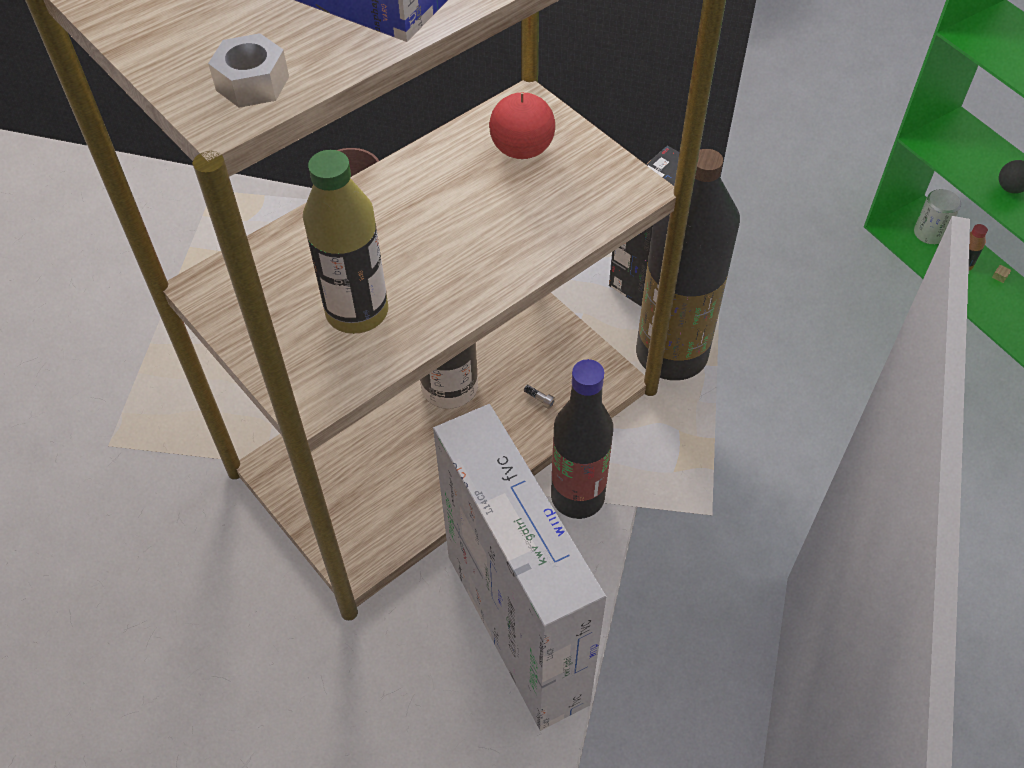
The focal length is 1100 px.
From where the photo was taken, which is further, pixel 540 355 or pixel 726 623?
pixel 726 623

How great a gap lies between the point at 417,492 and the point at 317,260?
0.393 meters

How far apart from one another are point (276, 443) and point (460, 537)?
293 millimetres

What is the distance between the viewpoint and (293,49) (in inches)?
26.84

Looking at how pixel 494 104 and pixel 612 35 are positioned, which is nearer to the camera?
pixel 494 104

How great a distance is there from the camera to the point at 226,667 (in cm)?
110.4

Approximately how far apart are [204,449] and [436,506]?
28.3 cm

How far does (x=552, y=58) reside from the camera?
5.242ft

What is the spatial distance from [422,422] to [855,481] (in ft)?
2.137

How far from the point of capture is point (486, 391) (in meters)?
1.275

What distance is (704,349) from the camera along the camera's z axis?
1.272 m

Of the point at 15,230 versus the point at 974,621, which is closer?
the point at 15,230

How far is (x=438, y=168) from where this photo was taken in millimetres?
1054

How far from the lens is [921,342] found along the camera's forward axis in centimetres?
128.3

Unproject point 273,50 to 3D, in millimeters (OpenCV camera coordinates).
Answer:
(-141, -197, 649)

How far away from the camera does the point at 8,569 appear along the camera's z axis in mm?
1168

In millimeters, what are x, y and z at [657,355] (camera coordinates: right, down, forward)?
(162, -32, 1226)
